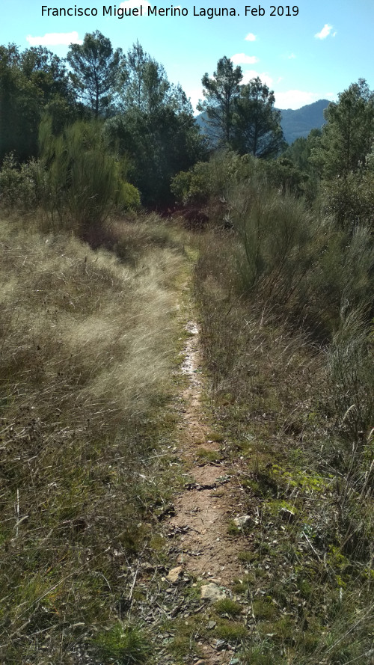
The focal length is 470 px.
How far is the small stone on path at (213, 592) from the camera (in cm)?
250.4
